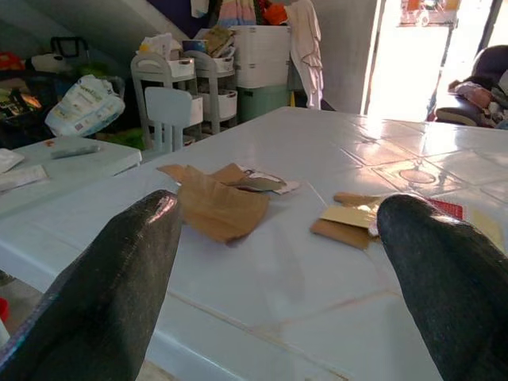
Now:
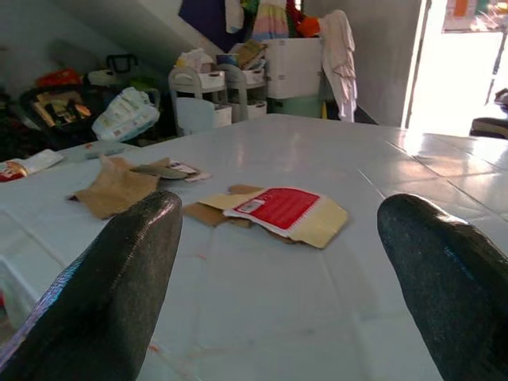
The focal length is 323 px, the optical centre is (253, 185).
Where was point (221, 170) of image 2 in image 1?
[302, 176]
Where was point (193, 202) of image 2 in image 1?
[314, 219]
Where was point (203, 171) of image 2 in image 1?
[283, 177]
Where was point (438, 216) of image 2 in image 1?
on the gripper
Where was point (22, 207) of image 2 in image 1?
hidden
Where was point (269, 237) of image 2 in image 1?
hidden
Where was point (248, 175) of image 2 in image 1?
[337, 180]
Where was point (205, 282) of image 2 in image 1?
hidden
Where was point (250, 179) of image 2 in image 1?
[345, 186]
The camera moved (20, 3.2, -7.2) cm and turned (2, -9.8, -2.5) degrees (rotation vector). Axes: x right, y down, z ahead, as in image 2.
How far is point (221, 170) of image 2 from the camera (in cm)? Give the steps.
Match in image 1: (302, 176)
Lens distortion: small
With the camera's turn undone = (302, 176) rotated by (-2, 9.8, 2.5) degrees = (361, 191)
Parallax in x = 361 - 221 = 140 px
Pixels from centre = 361 - 253 = 108 px
Depth = (focal length × move right - pixels from centre × move ahead) / parallax = (323 × 20 - 108 × (-7.2)) / 140 = (6460 - (-777.6)) / 140 = 7237.6 / 140 = 51.7 cm
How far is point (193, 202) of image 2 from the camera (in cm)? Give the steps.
Match in image 1: (314, 219)
Lens distortion: small
With the camera's turn undone = (314, 219) rotated by (-2, 9.8, 2.5) degrees = (372, 236)
Parallax in x = 372 - 193 = 179 px
Pixels from centre = 372 - 253 = 119 px
Depth = (focal length × move right - pixels from centre × move ahead) / parallax = (323 × 20 - 119 × (-7.2)) / 179 = (6460 - (-856.8)) / 179 = 7316.8 / 179 = 40.9 cm
